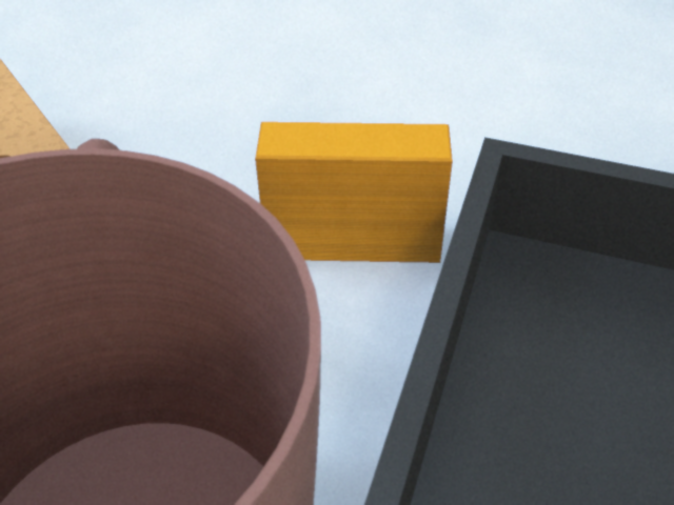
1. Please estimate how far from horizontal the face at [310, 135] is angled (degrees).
About 0°
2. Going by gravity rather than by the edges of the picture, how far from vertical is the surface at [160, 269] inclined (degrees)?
About 3°
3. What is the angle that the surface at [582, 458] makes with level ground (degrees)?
About 0°
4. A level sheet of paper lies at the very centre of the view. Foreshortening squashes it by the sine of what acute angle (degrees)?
About 47°
